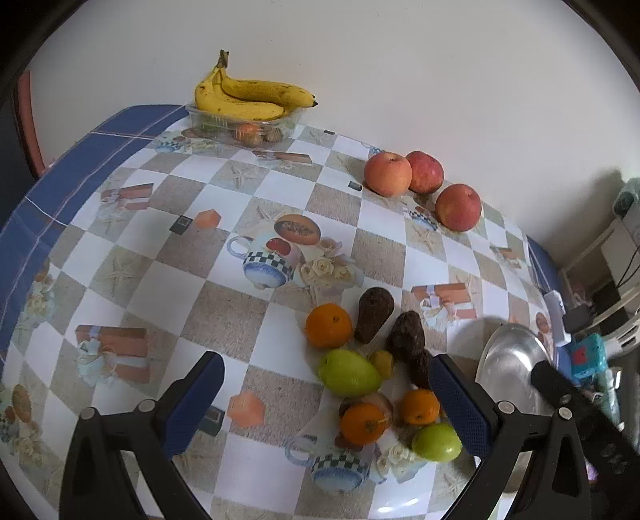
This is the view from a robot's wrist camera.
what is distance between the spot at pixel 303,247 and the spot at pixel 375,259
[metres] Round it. 0.08 m
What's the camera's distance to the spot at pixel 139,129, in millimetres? 313 mm
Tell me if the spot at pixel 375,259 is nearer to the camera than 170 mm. No
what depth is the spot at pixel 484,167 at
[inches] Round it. 15 in
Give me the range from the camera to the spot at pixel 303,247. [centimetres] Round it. 26 cm
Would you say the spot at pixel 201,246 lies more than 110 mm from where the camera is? Yes
